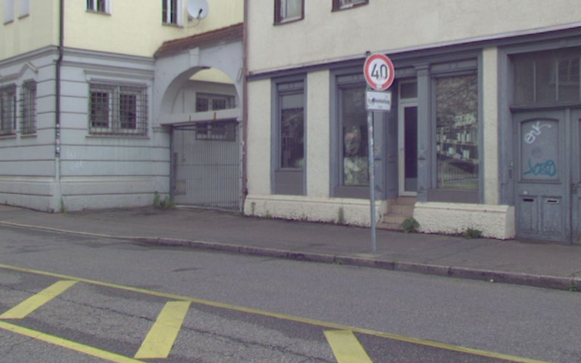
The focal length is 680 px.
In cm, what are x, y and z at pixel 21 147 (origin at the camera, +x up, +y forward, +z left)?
(101, 2049, 817)

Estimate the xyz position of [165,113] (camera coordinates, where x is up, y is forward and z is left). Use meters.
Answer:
(2.06, 20.91, 3.87)

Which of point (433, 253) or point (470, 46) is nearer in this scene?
point (433, 253)

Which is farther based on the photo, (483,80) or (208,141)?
(208,141)

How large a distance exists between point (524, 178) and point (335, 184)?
14.7 feet

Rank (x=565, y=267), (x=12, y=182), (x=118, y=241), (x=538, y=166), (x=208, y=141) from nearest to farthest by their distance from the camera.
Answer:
1. (x=565, y=267)
2. (x=538, y=166)
3. (x=118, y=241)
4. (x=12, y=182)
5. (x=208, y=141)

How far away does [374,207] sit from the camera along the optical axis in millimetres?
14588

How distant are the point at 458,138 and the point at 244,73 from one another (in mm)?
6475

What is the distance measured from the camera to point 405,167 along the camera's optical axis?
14859 mm

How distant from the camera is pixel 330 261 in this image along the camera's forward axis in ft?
35.9

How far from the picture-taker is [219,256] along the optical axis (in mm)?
11561

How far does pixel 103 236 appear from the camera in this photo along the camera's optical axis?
577 inches

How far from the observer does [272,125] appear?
1706 centimetres

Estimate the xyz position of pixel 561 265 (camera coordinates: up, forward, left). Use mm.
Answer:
(-1158, 9772, -3846)

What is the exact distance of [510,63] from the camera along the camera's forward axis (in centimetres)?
1241

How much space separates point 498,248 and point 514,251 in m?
0.31

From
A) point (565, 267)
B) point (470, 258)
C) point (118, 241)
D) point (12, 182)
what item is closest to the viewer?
point (565, 267)

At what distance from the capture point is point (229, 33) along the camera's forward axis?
18504 mm

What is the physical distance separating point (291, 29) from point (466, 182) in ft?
19.3

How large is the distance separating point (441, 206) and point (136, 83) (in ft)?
35.9

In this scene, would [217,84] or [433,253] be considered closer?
[433,253]

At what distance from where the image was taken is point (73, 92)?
1923cm

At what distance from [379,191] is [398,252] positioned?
142 inches
